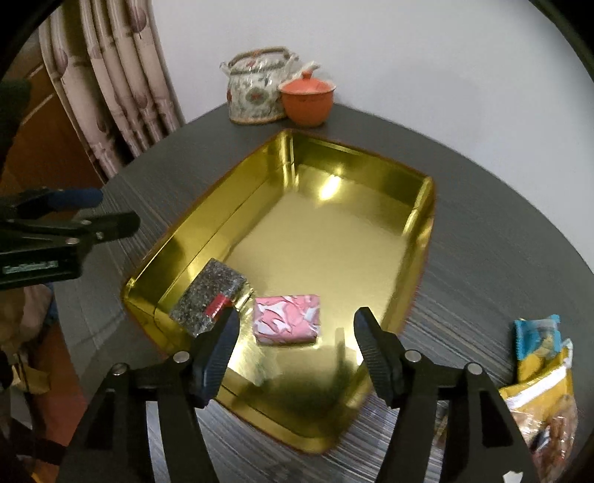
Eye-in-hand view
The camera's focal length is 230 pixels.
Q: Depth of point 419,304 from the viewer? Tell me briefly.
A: Around 7 in.
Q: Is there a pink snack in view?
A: yes
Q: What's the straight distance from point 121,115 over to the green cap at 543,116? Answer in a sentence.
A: I can't answer that: there isn't a green cap in the photo.
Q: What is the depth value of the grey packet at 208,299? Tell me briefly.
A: Depth: 6 in.
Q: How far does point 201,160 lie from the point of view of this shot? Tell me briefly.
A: 12 in.
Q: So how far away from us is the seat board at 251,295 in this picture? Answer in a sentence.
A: No seat board in view, so I can't say.
